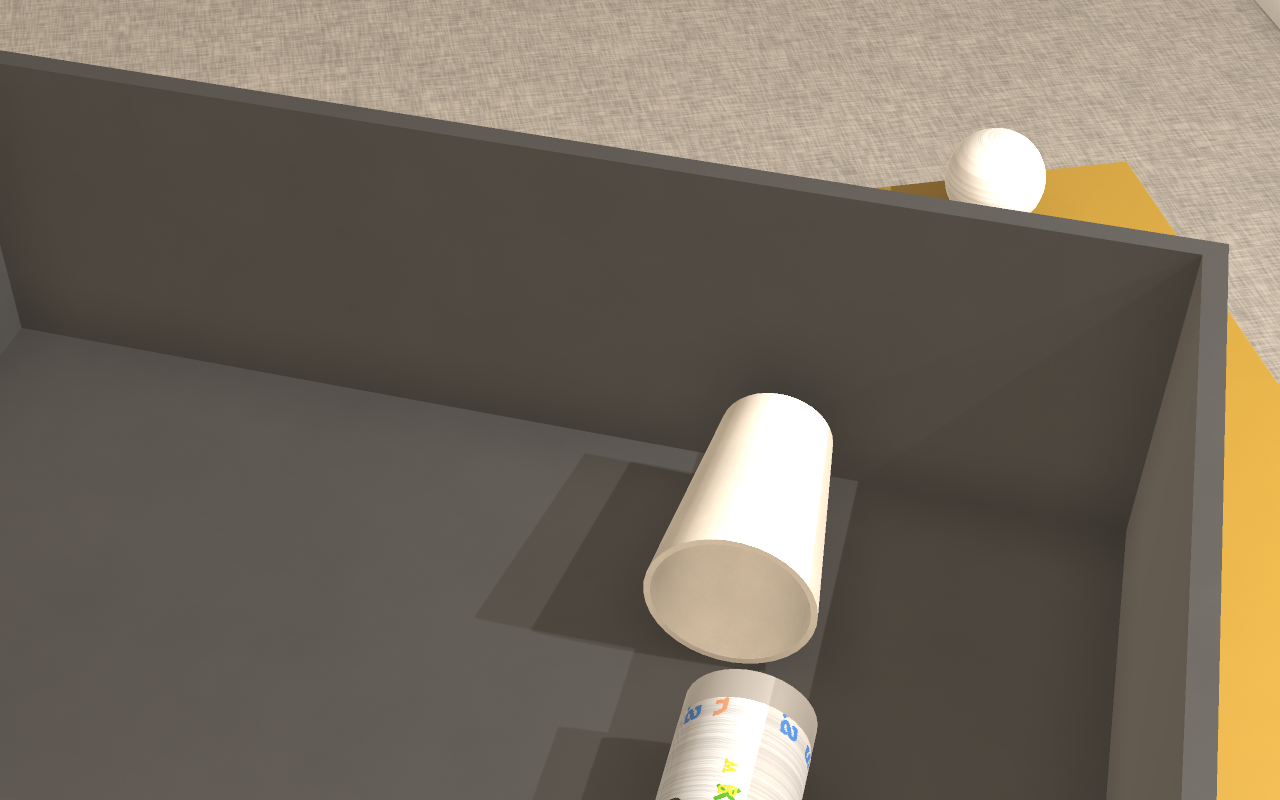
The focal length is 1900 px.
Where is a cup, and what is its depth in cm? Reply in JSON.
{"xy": [756, 511], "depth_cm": 81.2}
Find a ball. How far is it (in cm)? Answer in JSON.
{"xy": [996, 171], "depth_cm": 105.5}
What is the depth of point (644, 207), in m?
0.854
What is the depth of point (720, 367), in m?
0.906
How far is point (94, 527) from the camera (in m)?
0.899
